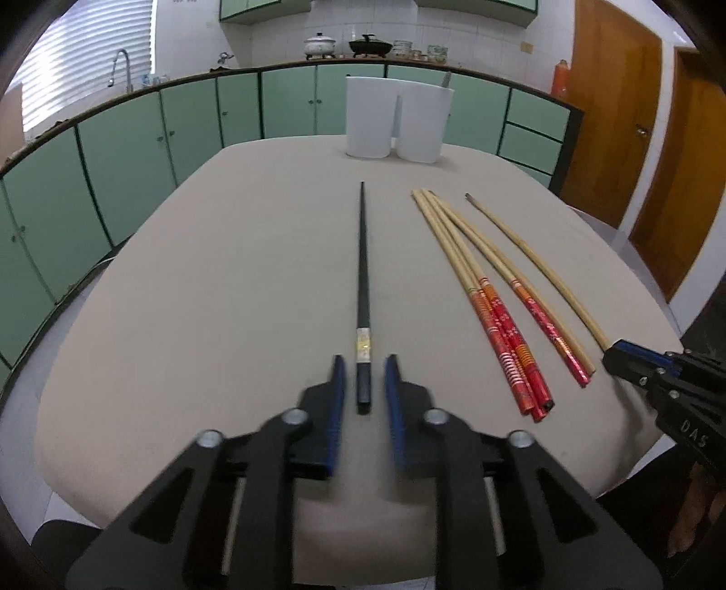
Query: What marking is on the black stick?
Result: The black stick has a shiny, light-coloured band near its thicker end.
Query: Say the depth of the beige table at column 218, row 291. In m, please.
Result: 0.162
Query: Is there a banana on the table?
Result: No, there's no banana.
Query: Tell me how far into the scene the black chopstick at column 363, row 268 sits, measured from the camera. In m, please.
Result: 0.176
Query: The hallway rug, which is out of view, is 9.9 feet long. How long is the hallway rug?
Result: The hallway rug is 9.9 feet long.
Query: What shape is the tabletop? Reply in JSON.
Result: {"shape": "round"}
